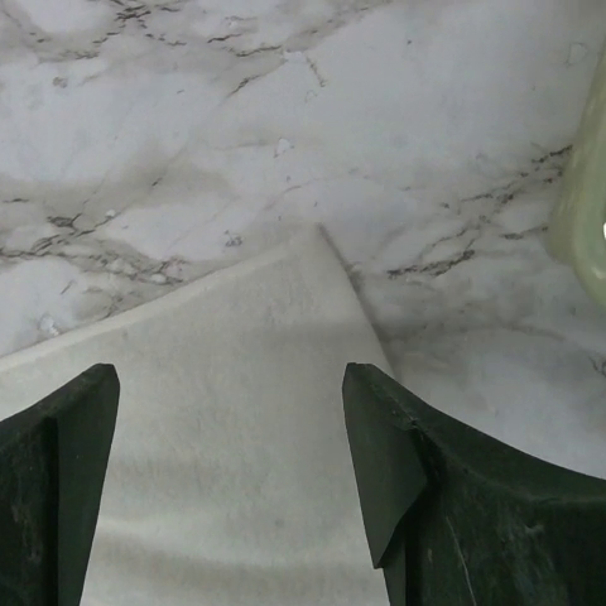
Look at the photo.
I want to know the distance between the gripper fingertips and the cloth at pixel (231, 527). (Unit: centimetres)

About 10.9 cm from the cloth at pixel (231, 527).

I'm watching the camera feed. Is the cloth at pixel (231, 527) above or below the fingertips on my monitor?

The cloth at pixel (231, 527) appears below the fingertips in the photo.

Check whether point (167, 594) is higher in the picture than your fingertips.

No.

